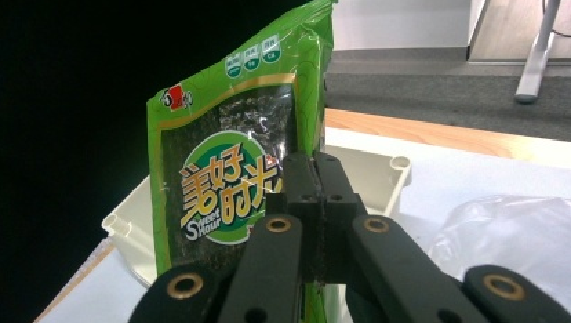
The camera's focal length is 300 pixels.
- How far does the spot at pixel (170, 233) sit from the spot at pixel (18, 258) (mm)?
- The distance is about 1151 mm.
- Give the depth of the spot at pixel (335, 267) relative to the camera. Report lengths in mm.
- Maybe 80 mm.
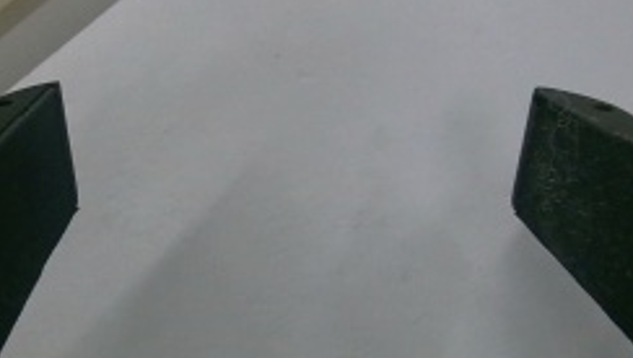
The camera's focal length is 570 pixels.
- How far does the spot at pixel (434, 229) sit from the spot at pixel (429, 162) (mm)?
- The distance is about 16 mm.
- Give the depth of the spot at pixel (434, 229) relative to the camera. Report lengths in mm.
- Maybe 125 mm.
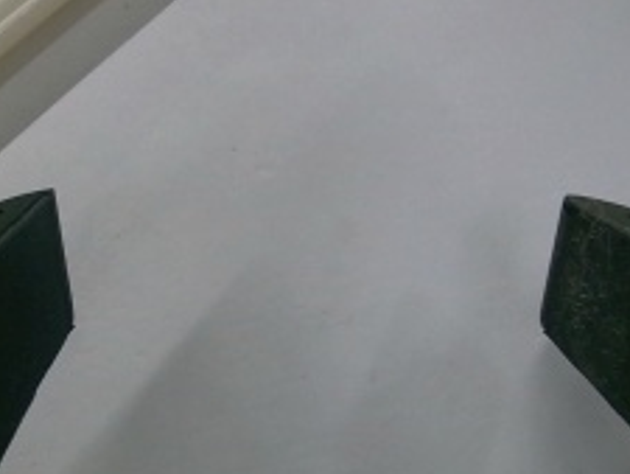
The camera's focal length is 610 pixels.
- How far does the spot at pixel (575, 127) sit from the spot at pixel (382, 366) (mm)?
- The distance is about 74 mm.
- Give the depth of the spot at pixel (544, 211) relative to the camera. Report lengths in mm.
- Maybe 137 mm.
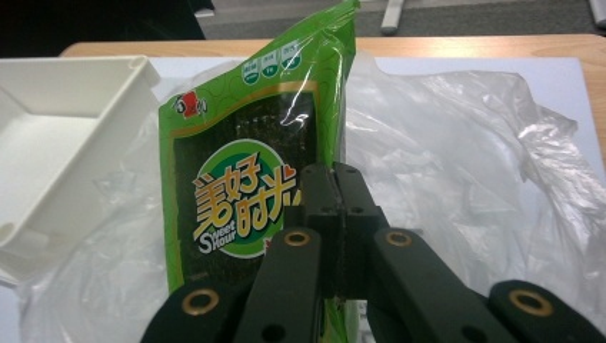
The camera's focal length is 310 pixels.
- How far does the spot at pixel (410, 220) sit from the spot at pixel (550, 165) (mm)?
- The distance is about 102 mm.
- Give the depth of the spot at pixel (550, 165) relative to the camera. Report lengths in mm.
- Maybe 213 mm.
